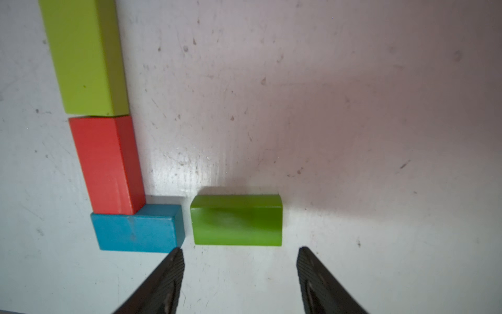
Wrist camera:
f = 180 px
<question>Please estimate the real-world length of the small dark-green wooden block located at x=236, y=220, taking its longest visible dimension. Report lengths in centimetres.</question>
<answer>Roughly 5.9 cm</answer>
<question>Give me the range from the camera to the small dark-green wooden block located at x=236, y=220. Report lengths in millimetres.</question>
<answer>Roughly 114 mm</answer>
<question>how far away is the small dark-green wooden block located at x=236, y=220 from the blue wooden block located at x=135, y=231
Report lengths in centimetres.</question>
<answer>Roughly 7.3 cm</answer>
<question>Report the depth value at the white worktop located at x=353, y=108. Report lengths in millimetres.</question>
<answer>Roughly 105 mm</answer>
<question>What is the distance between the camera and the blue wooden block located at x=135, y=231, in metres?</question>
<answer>Roughly 0.124 m</answer>
